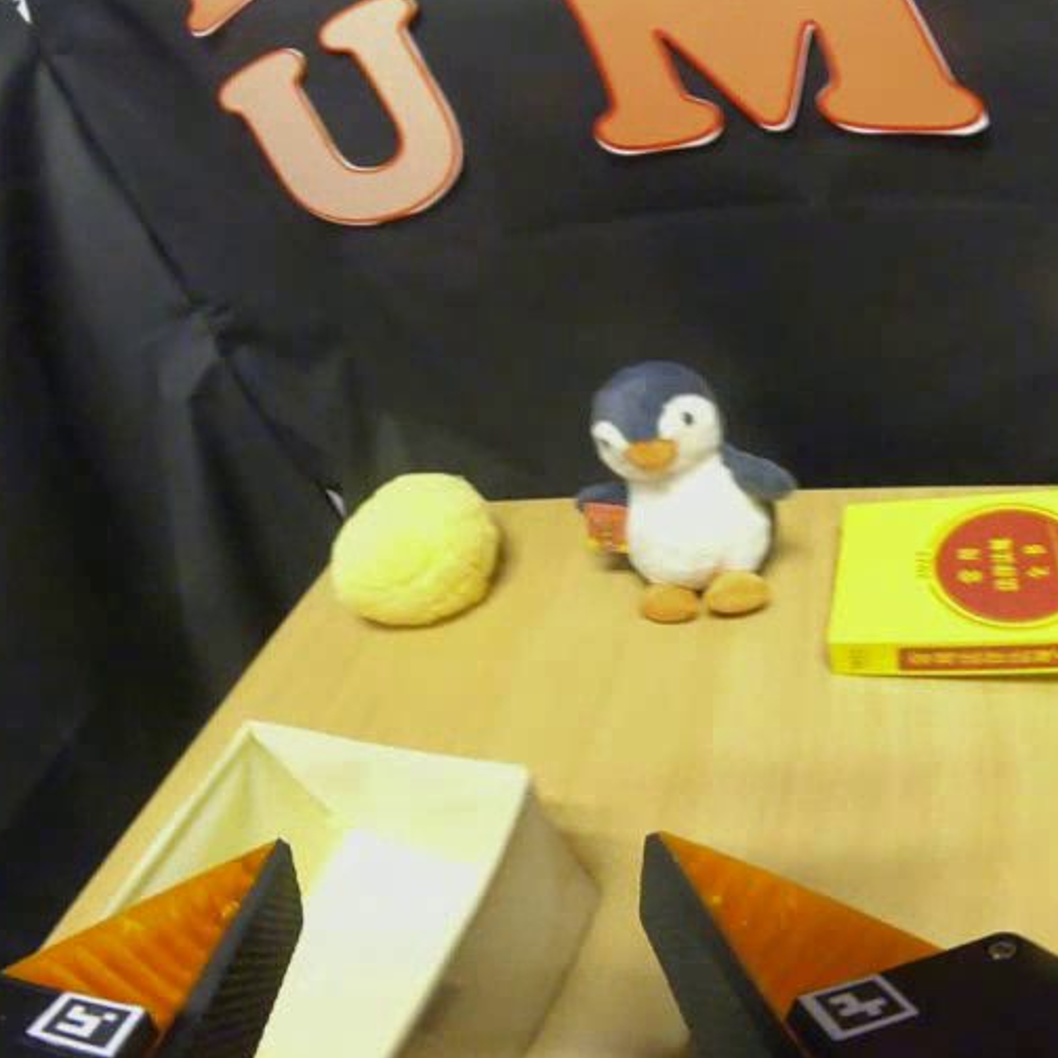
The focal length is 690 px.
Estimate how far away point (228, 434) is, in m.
0.996
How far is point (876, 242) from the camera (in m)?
0.461
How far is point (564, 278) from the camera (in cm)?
65.5
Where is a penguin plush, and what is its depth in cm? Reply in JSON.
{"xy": [690, 486], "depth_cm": 48.8}
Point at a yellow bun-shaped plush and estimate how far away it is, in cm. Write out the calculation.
Location: (419, 535)
Edge pixels: (333, 550), (499, 550)
Size in the image = 499 - 333 = 166 px
Physical size ≈ 14.9 cm
Depth = focal length * physical size / size in the image = 690 * 14.9 / 166 = 61.9 cm
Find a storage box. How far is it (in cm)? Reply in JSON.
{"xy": [495, 934], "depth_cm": 25.1}
